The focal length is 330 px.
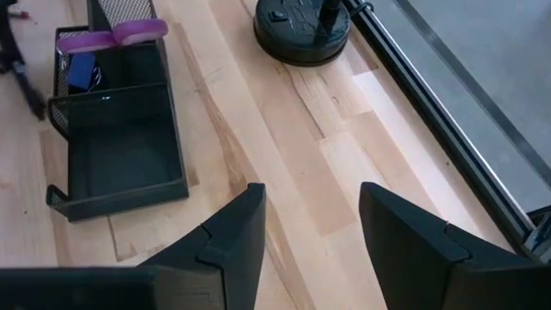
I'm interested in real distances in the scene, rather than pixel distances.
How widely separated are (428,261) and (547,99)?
2.180 meters

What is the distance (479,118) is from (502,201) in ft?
4.848

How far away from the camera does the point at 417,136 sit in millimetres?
384

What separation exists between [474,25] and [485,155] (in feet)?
2.958

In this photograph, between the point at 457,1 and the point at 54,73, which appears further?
the point at 457,1

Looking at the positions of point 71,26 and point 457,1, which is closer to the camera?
point 71,26

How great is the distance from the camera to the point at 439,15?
190.1cm

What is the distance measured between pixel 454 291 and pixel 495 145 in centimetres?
177.8

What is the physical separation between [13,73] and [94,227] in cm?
20.1

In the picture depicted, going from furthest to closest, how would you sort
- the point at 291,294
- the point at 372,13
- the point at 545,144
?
the point at 545,144, the point at 372,13, the point at 291,294

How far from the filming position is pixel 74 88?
0.339m

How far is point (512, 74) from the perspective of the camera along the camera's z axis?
1.747 metres

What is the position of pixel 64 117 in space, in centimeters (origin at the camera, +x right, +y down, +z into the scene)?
(-19.9, -3.6, 31.7)

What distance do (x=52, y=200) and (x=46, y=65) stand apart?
188mm

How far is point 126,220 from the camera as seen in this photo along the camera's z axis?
30.5 centimetres

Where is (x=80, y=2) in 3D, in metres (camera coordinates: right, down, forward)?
(-0.247, -0.193, 0.418)

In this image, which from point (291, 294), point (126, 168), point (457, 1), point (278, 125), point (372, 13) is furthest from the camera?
point (457, 1)

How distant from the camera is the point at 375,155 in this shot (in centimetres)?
36.5

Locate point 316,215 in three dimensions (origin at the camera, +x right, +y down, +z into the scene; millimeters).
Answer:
(41, 59, 327)

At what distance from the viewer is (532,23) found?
1.963 m

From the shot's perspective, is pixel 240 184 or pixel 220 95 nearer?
pixel 240 184

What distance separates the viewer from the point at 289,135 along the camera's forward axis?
36.5 cm

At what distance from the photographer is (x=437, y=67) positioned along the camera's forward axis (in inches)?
67.33
